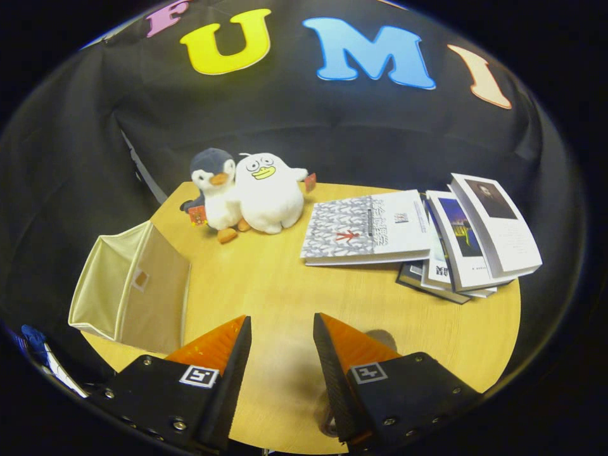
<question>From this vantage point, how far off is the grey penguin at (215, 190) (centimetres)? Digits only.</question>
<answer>41.4</answer>
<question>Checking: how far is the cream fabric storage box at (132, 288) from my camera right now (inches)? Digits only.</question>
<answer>9.0</answer>
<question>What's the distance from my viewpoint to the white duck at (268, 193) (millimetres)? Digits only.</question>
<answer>417</answer>
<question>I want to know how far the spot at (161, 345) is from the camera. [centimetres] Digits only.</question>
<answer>24.9</answer>
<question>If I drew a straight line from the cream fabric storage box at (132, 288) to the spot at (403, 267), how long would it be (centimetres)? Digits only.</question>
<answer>46.6</answer>
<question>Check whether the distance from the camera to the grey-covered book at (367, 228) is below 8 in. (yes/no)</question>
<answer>No.</answer>
